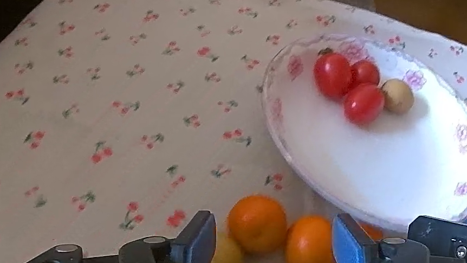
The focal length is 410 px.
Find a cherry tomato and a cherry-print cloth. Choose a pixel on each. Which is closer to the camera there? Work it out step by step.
Cherry tomato: at (363, 103), depth ≈ 29.5 cm
Cherry-print cloth: at (114, 117), depth ≈ 25.5 cm
Depths: 25.5 < 29.5
Closer to the camera: cherry-print cloth
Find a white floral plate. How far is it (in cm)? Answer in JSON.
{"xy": [396, 169], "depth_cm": 29.0}
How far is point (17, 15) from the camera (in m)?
0.309
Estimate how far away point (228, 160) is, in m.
0.262
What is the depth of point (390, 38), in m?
0.405
